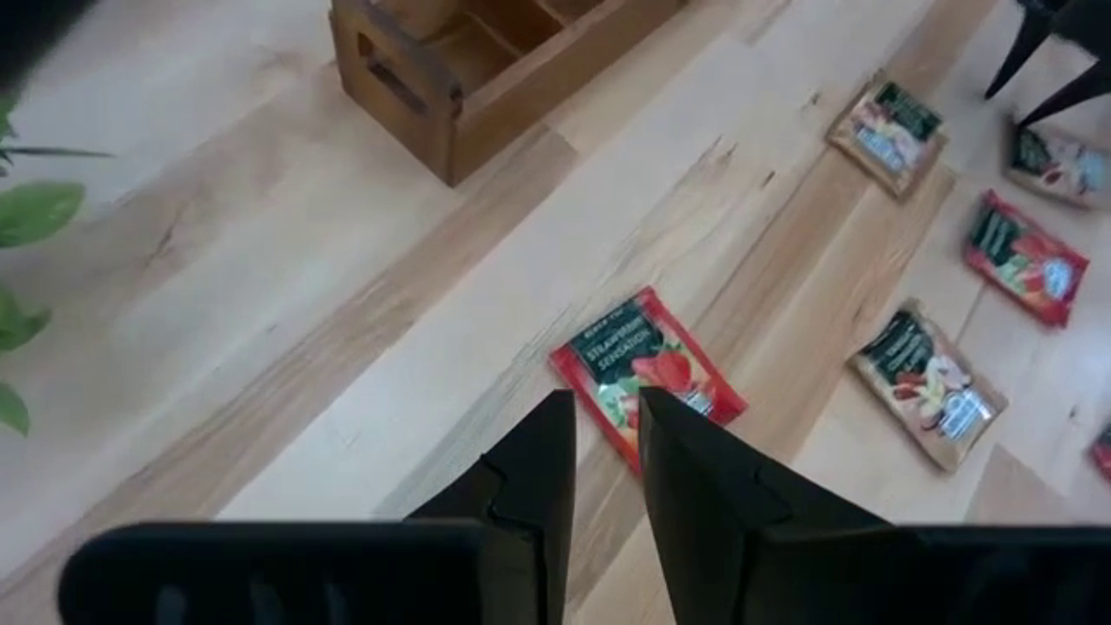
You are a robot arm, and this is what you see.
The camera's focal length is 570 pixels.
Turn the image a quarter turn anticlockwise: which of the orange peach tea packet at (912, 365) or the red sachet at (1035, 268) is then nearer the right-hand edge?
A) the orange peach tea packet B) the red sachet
A) the orange peach tea packet
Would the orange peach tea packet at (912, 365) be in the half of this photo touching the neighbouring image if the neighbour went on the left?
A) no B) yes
A) no
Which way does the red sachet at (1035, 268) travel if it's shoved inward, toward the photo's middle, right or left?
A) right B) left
B) left
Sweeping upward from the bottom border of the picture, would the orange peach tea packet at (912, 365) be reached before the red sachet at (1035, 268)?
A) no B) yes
B) yes
